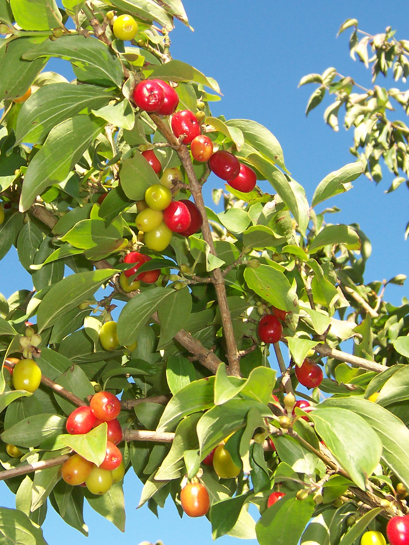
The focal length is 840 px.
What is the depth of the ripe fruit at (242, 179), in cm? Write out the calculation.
Opposite edges: (251, 168), (236, 190)
Real size ≈ 1.6 cm
Size in the image = √((251 − 236)² + (190 − 168)²) = 27 px
Distance = focal length × real size ÷ size in the image = 840 × 1.6 ÷ 27 = 49.8 cm
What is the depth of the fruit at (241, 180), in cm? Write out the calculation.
Opposite edges: (250, 168), (235, 189)
Real size ≈ 1.6 cm
Size in the image = √((250 − 235)² + (189 − 168)²) = 26 px
Distance = focal length × real size ÷ size in the image = 840 × 1.6 ÷ 26 = 51.7 cm
